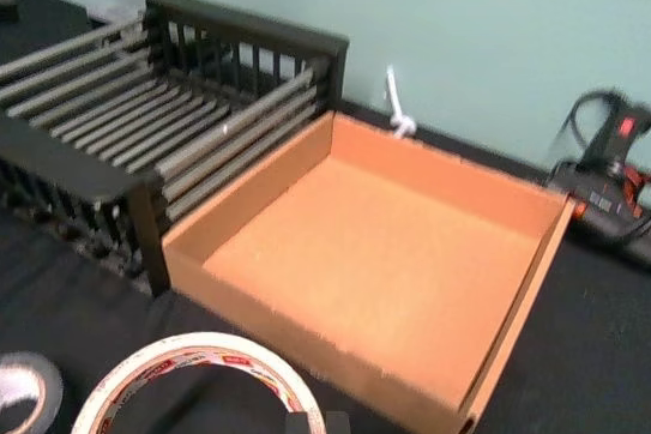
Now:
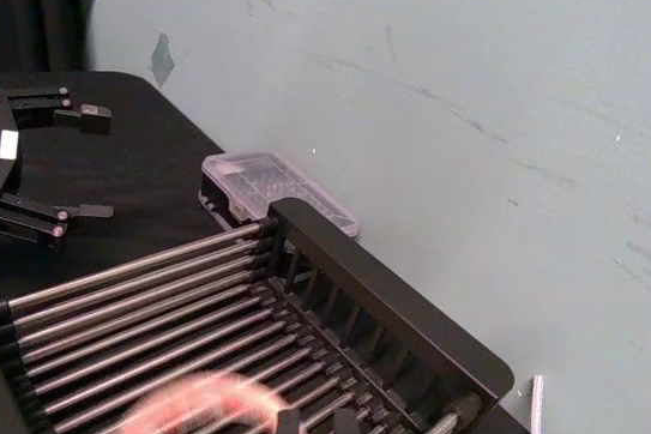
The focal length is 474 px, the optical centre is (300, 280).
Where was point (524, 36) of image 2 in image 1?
out of view
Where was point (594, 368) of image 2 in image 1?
[416, 36]
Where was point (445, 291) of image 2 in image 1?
hidden
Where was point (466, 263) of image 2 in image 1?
[314, 3]
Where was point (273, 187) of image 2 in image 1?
hidden
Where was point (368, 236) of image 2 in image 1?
hidden
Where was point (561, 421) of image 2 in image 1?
[413, 95]
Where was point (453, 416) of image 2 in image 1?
[310, 69]
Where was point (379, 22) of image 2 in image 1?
out of view
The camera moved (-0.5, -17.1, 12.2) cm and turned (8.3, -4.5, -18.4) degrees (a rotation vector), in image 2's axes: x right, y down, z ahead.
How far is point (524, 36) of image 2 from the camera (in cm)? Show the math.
Same point in image 1: out of view, so can't triangulate
Estimated depth ≈ 29.9 cm
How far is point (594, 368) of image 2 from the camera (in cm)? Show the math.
Same point in image 1: (416, 36)
Lens distortion: small
Corrected for the turn = (416, 36) rotated by (-8.3, 4.5, 18.4) degrees = (507, 163)
Disparity in y = 163 − 368 = -205 px
Pixels from centre = 163 − 280 = -117 px
Depth = (focal length × move down − pixels from centre × move ahead) ÷ disparity = (474 × (-17.1) − (-117) × 12.2) ÷ (-205) = (-8105.4 − (-1427.4)) ÷ (-205) = -6678 ÷ (-205) = 32.6 cm
